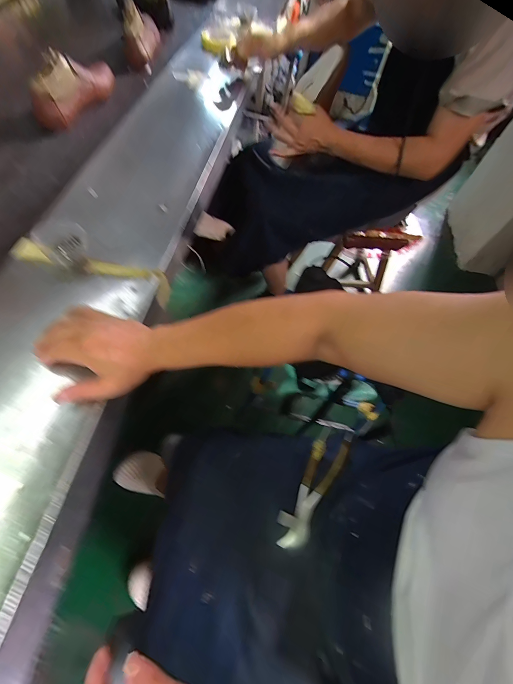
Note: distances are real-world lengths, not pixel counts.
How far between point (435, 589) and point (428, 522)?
47 mm

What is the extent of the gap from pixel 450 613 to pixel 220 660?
0.319 meters

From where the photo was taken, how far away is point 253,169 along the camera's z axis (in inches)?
34.78

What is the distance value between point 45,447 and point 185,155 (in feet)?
1.956

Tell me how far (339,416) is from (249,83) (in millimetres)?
1077

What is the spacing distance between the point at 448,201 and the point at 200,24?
5.085 ft

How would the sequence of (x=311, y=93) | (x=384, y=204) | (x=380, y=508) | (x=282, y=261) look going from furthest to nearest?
(x=282, y=261) > (x=384, y=204) > (x=311, y=93) > (x=380, y=508)

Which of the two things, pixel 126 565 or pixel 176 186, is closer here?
pixel 176 186

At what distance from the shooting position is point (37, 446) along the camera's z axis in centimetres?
33.3

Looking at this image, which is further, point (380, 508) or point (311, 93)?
point (311, 93)

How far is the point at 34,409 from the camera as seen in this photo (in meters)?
0.349

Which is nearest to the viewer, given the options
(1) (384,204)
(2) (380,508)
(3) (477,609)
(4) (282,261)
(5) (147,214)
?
(3) (477,609)

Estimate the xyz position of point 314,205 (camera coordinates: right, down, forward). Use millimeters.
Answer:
(186, -434, 942)

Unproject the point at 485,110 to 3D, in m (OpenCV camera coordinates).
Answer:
(0.499, -0.505, 0.644)

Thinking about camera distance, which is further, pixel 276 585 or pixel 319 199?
pixel 319 199

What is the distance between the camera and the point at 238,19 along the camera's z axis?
101.1 cm

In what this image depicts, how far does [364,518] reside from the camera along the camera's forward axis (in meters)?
0.355

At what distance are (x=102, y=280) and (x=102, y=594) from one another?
2.756ft

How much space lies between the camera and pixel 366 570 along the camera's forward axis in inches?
12.50

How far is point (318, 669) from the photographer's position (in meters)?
0.361

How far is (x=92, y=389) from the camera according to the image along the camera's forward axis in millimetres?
344

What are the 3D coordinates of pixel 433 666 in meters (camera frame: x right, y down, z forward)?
(0.129, 0.236, 0.215)

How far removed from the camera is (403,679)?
235mm
